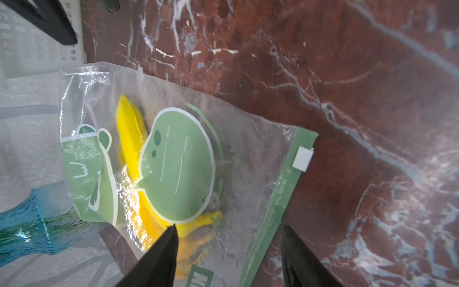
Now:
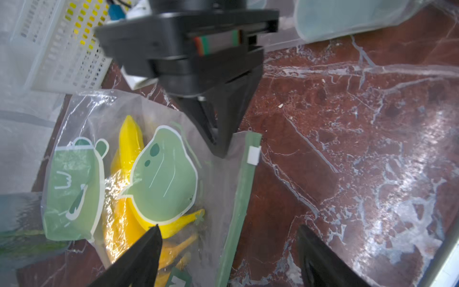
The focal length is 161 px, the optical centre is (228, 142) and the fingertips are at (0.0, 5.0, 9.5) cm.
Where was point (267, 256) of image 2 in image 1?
[321, 237]
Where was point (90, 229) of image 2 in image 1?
[111, 220]
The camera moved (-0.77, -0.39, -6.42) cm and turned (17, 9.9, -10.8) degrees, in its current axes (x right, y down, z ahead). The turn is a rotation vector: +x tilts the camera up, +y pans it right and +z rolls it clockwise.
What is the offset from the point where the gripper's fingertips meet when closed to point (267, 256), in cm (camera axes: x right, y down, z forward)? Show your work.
In image 1: (321, 237)
Lens distortion: small
Without the rotation = (321, 237) rotated by (-17, -9.9, 10.8) degrees = (279, 323)
Disparity in y = 323 - 256 = 67 px
Pixels from centre = 323 - 142 = 181 px
Depth = (focal length * move down - pixels from centre * move ahead) / disparity = (161 * (-0.39) - 181 * (-6.42)) / 67 = (-62.79 - (-1162.02)) / 67 = 1099.23 / 67 = 16.4 cm
Right of the camera ~ 3.9 cm
Down from the camera ~ 10.9 cm
From the fingertips = (right, down, depth) - fingertips = (3.9, 10.9, 16.4) - (0.0, 5.0, 9.5) = (3.9, 5.9, 6.9) cm
Between the fingers? no
